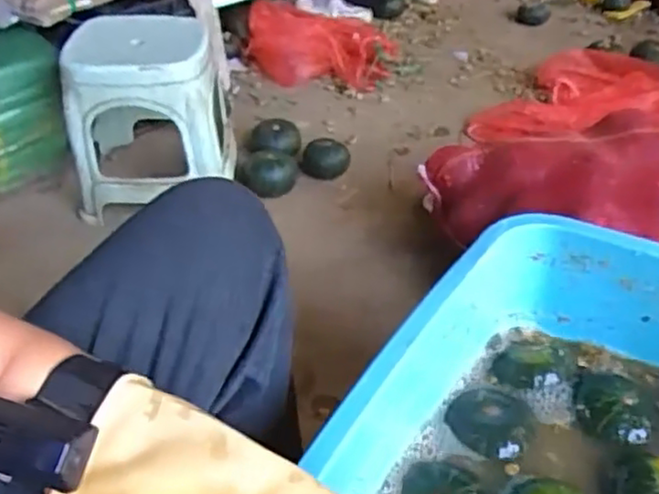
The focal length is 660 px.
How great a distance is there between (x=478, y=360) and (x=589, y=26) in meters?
1.575

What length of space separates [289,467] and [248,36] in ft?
4.922

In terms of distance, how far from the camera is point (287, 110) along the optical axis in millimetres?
1609

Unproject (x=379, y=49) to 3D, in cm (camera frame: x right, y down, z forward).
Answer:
(12.6, -48.0, 166.4)

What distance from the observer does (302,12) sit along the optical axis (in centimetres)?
187.0

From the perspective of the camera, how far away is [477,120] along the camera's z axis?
146.4cm

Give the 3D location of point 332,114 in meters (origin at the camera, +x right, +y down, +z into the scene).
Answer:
(0.009, -0.302, 1.557)

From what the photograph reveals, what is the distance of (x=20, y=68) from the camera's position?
1.216 meters

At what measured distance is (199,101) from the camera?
3.664ft

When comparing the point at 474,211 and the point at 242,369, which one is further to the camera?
the point at 474,211

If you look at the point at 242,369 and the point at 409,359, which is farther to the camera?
the point at 409,359

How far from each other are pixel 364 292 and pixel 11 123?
27.87 inches

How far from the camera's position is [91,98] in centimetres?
109.2

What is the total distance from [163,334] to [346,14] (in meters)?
1.566

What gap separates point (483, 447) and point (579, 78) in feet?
4.078

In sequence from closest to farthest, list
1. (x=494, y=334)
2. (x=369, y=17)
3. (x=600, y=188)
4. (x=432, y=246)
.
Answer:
1. (x=494, y=334)
2. (x=600, y=188)
3. (x=432, y=246)
4. (x=369, y=17)

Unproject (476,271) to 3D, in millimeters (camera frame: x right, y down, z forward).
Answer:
(139, 24, 621)

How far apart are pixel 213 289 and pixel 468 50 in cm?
156.8

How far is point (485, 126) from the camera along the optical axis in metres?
1.444

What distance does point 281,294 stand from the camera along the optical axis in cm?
52.3

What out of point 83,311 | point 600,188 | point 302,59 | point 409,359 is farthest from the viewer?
point 302,59

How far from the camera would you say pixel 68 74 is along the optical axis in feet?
3.603

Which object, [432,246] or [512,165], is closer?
[512,165]
